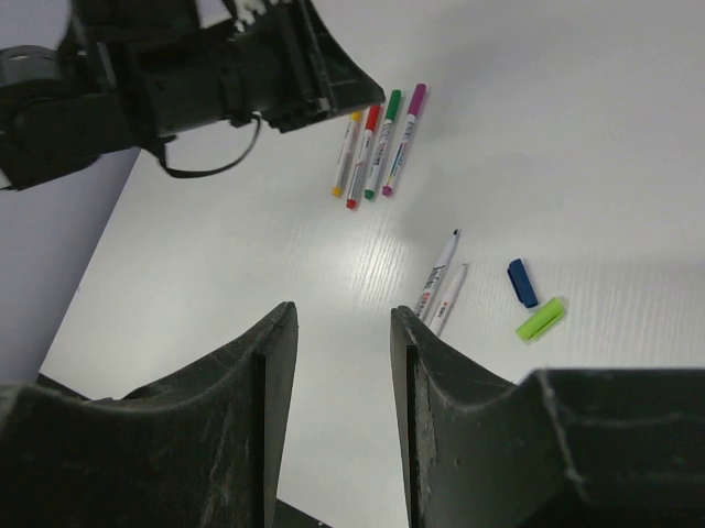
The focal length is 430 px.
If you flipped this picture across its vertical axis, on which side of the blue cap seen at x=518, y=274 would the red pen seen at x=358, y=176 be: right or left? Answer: Right
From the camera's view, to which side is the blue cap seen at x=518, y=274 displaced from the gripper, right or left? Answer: Right
